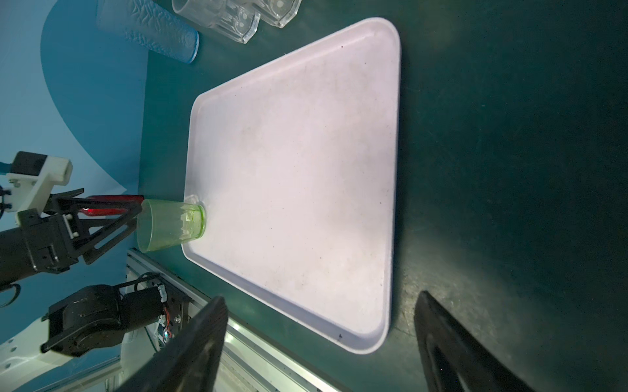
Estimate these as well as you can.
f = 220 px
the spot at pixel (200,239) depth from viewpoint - 0.38 m.
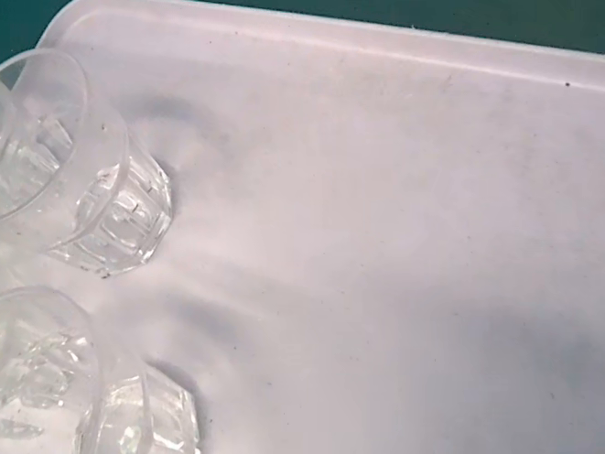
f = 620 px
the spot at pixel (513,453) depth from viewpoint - 0.23 m.
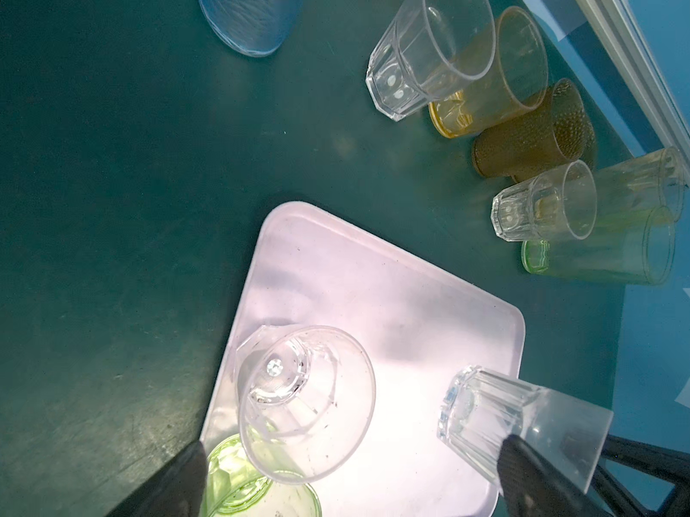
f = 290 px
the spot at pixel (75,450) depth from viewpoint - 0.18 m.
